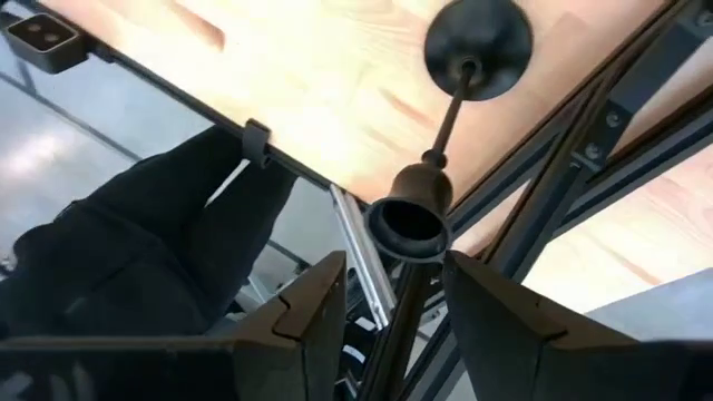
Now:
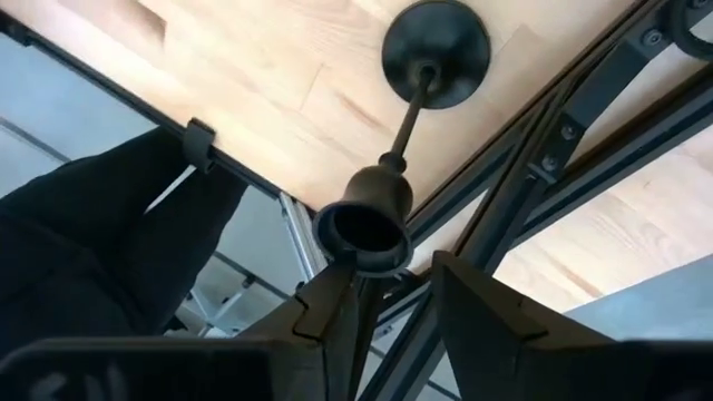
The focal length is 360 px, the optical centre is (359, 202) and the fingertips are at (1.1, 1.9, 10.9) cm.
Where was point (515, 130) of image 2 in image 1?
[560, 118]
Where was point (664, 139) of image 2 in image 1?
out of view
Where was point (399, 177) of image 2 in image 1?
[440, 173]
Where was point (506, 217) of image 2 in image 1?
[547, 208]
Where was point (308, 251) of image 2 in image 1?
[358, 240]
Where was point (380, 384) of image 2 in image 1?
[422, 369]
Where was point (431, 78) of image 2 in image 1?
[472, 73]
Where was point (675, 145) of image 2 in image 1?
out of view
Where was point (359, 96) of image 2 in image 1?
[404, 91]
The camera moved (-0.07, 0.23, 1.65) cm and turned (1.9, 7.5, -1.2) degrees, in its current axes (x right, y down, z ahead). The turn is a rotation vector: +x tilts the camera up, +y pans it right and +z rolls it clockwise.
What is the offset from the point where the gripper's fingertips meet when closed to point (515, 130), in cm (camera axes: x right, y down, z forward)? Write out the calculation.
Match in image 1: (560, 118)
Lens distortion: small, but the parallax is too slight for a reliable depth
Depth by eye ≈ 22.8 cm
Right of the camera = (x − centre x) × depth ÷ focal length = (515 − 359) × 22.8 ÷ 360 = 9.9 cm
Down from the camera = (y − centre y) × depth ÷ focal length = (130 − 202) × 22.8 ÷ 360 = -4.6 cm
From the fingertips = (right, down, depth) − fingertips = (9.9, -4.6, 22.8) − (1.1, 1.9, 10.9) = (8.8, -6.5, 11.9) cm
Is that point where the fingertips would close? no
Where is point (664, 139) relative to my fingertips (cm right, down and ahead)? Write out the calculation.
Match in image 1: out of view, so can't triangulate
Depth by eye ≈ 19.6 cm
Right of the camera ≈ 16.8 cm
Down from the camera ≈ -3.5 cm
From the fingertips = (right, down, depth) − fingertips = (16.8, -3.5, 19.6) − (1.1, 1.9, 10.9) = (15.7, -5.4, 8.7) cm
Is that point where the fingertips would close? no
